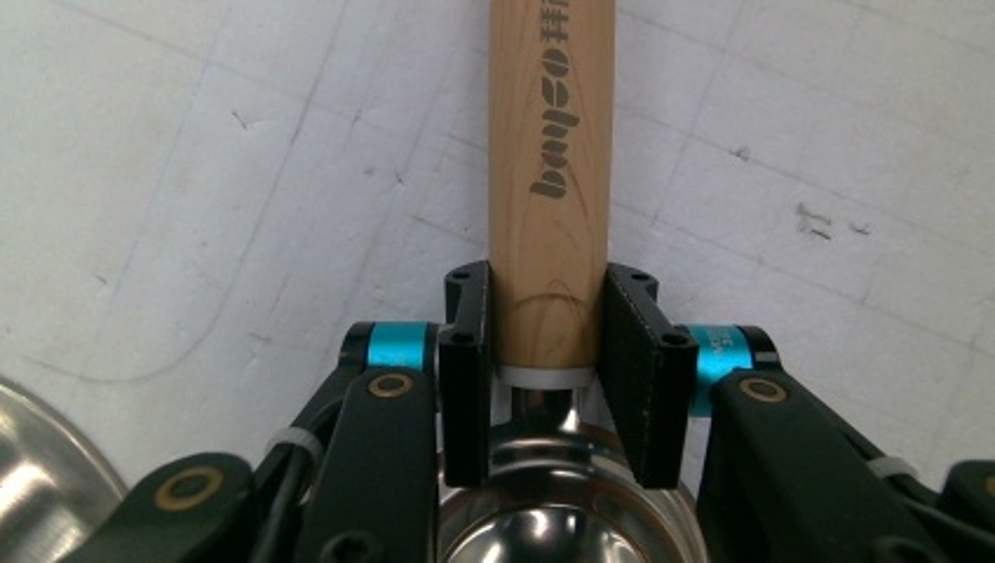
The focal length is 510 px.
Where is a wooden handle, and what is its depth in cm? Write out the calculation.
Position in the image: (550, 34)
Edges: (490, 183), (608, 186)
Size in the image = √((608 - 490)² + (186 - 183)²) = 118 px
Real size ≈ 1.9 cm
Distance = focal length · real size / size in the image = 510 · 1.9 / 118 = 8.2 cm
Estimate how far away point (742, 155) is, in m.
0.109
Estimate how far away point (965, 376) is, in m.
0.107
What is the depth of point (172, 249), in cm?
11.4
